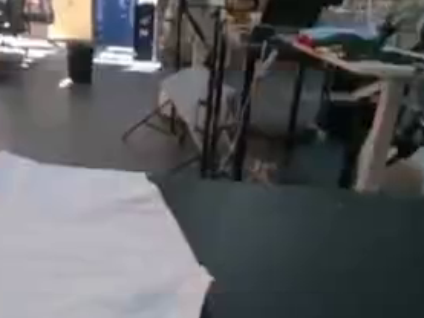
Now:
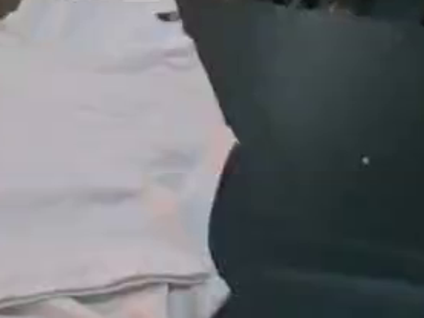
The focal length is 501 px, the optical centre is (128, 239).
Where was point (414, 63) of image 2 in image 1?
[362, 236]
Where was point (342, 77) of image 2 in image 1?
[286, 262]
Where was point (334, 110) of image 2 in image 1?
[285, 311]
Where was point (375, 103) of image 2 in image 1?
[333, 294]
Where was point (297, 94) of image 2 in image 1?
[236, 292]
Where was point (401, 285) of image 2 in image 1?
out of view
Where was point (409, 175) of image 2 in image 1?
out of view
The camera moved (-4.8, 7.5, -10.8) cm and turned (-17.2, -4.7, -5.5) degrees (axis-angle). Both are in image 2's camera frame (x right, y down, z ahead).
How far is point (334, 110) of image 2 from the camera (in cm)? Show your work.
In image 1: (285, 311)
Lens distortion: small
With the camera's turn undone = (285, 311) rotated by (17.2, 4.7, 5.5) degrees = (331, 177)
Shift in y = 177 - 110 = 67 px
Pixels from centre = 177 - 239 = -62 px
Depth = (focal length * move down - pixels from centre * move ahead) / shift = (501 * 7.5 - (-62) * (-10.8)) / 67 = (3757.5 - 669.6) / 67 = 3087.9 / 67 = 46.1 cm
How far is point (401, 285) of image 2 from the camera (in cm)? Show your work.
In image 1: out of view, so can't triangulate
Depth by eye ~ 31.1 cm
